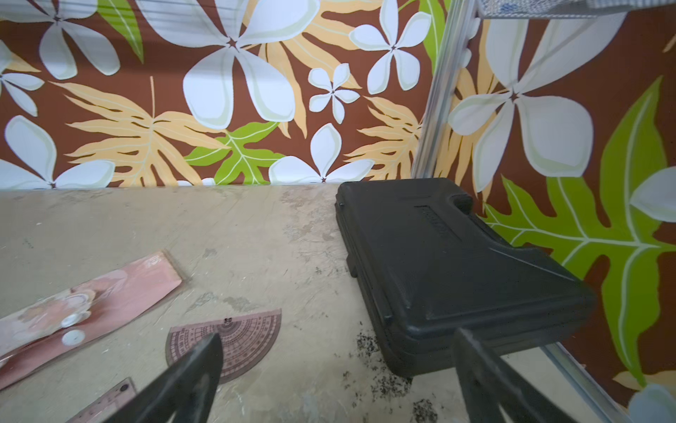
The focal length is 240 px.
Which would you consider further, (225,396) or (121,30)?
(121,30)

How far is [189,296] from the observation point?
0.250 meters

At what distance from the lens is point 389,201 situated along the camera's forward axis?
1.009 feet

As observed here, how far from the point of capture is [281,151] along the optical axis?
48.5cm

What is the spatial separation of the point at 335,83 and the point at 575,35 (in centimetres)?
32.2

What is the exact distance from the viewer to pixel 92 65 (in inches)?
14.43

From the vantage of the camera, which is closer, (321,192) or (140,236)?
(140,236)

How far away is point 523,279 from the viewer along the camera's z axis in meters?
0.209

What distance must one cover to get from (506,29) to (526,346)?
0.384 metres

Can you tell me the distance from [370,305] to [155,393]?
0.589ft

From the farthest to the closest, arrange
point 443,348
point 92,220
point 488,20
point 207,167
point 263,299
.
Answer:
point 207,167
point 488,20
point 92,220
point 263,299
point 443,348

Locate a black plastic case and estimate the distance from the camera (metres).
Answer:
(457, 263), 0.221 metres

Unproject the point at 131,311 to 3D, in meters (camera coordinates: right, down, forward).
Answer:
(-0.201, 0.092, 0.232)

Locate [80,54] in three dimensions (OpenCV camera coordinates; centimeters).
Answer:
(-38.7, -21.9, 35.8)

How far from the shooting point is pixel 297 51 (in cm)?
40.6

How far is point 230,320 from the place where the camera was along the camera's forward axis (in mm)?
232

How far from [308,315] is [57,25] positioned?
0.516 meters

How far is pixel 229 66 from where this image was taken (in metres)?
0.399
